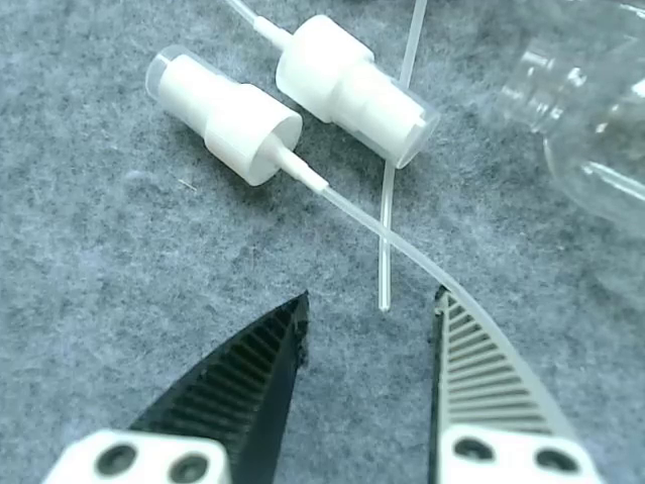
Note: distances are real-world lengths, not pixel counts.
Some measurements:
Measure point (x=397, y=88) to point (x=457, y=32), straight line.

3.1 centimeters

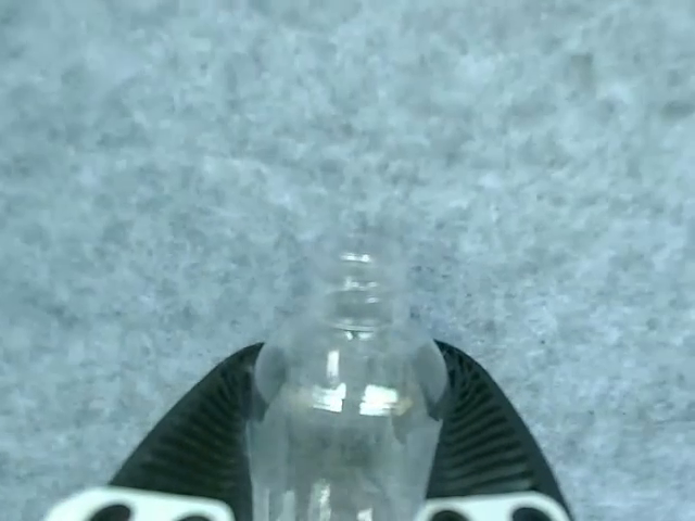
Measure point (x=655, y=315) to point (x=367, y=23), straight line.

9.2 centimeters

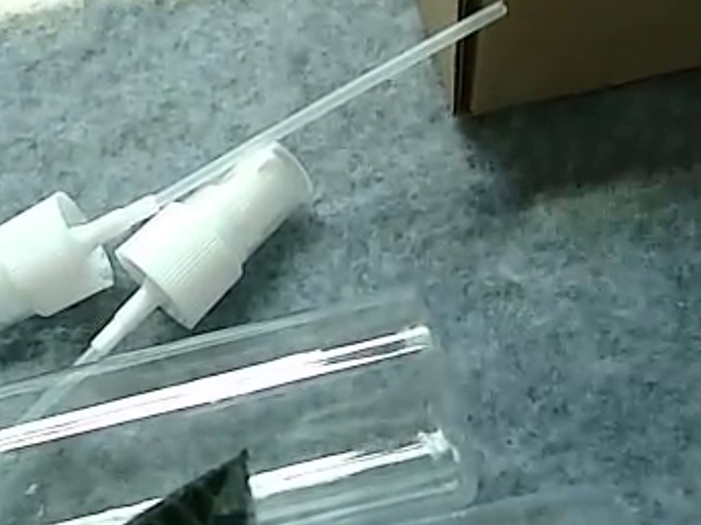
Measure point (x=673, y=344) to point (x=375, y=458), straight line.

6.4 centimeters

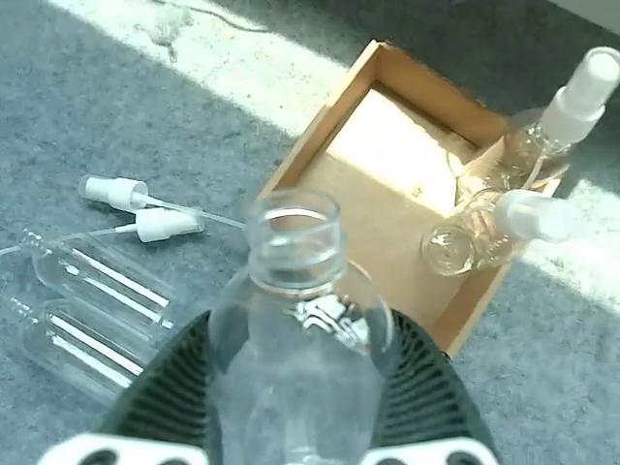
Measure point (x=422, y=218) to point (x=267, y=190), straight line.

11.7 centimeters

